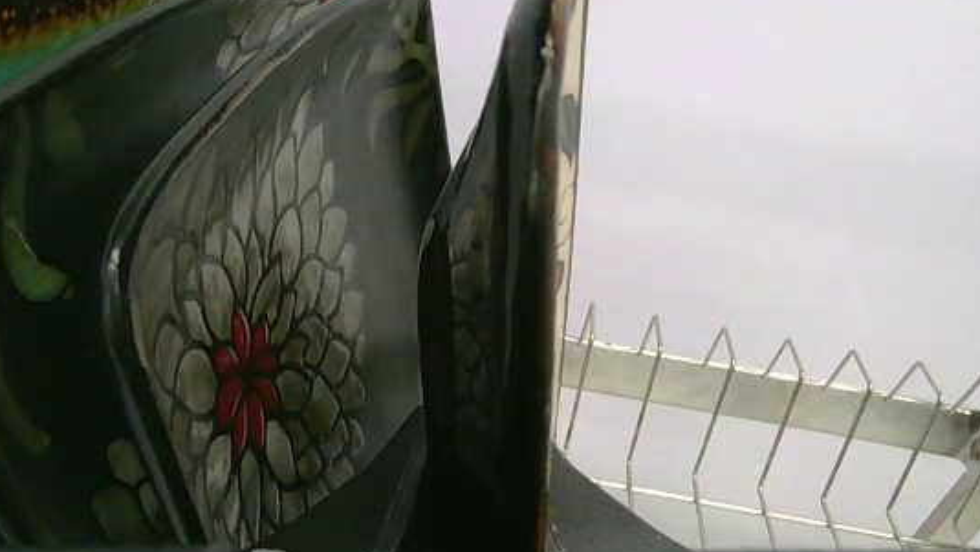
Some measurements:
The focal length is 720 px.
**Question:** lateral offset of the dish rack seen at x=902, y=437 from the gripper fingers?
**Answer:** 20.2 cm to the right, roughly.

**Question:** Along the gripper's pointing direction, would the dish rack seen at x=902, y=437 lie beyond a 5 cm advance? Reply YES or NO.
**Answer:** YES.

